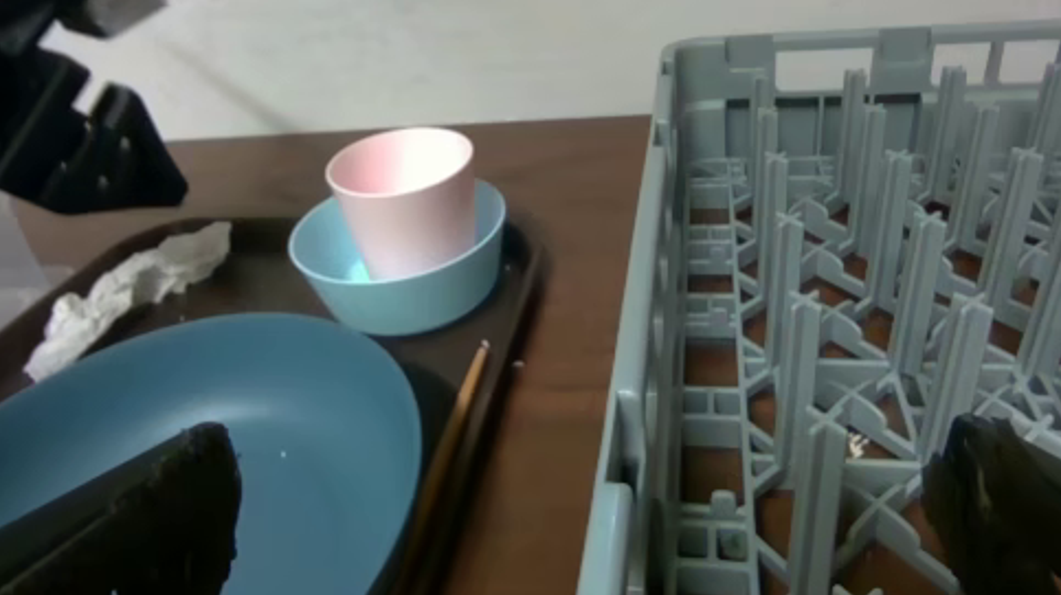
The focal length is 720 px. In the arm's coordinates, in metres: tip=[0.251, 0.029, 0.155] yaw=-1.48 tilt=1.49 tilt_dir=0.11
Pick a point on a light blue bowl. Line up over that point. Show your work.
Light blue bowl: pixel (396, 306)
Spot straight below the gripper: below the image
Offset right in the image ≈ -0.108 m
Offset up in the image ≈ 0.227 m
Image right, in the arm's axes = (cos(yaw), sin(yaw)) = (cos(-1.48), sin(-1.48)) = (0.091, -0.996)
Image up, in the arm's axes = (-sin(yaw), cos(yaw)) = (0.996, 0.091)
Move = offset right × image right + offset up × image up = -0.108 × (0.091, -0.996) + 0.227 × (0.996, 0.091) = (0.216, 0.128) m
Target = tip + move = (0.251, 0.029) + (0.216, 0.128) = (0.467, 0.157) m
Distance to move = √(0.216² + 0.128²) = 0.251 m
Lined up already (within 0.02 m)? 0.251 ≥ 0.02, so no
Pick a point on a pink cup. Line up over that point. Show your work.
Pink cup: pixel (431, 214)
Spot straight below the gripper: below the image
Offset right in the image ≈ -0.082 m
Offset up in the image ≈ 0.241 m
Image right, in the arm's axes = (cos(yaw), sin(yaw)) = (cos(-1.48), sin(-1.48)) = (0.091, -0.996)
Image up, in the arm's axes = (-sin(yaw), cos(yaw)) = (0.996, 0.091)
Move = offset right × image right + offset up × image up = -0.082 × (0.091, -0.996) + 0.241 × (0.996, 0.091) = (0.233, 0.104) m
Target = tip + move = (0.251, 0.029) + (0.233, 0.104) = (0.484, 0.133) m
Distance to move = √(0.233² + 0.104²) = 0.255 m
Lined up already (within 0.02 m)? 0.255 ≥ 0.02, so no
